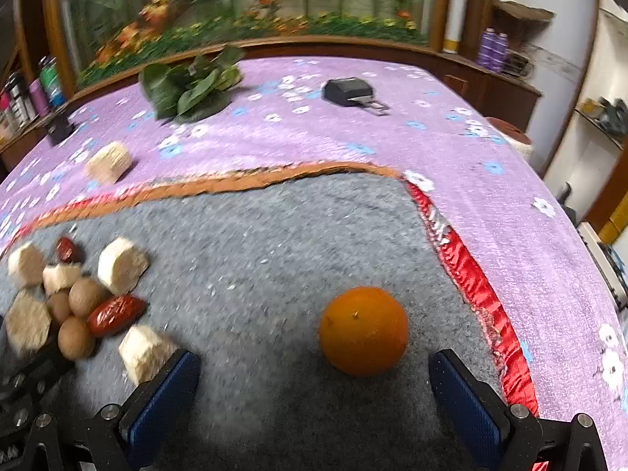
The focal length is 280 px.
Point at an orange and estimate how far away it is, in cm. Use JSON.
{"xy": [362, 330], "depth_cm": 9.2}
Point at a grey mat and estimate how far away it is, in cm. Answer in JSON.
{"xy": [282, 251], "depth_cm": 14.4}
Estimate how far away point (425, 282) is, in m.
0.130
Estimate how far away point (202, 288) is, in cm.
13.2
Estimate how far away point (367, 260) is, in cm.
13.9
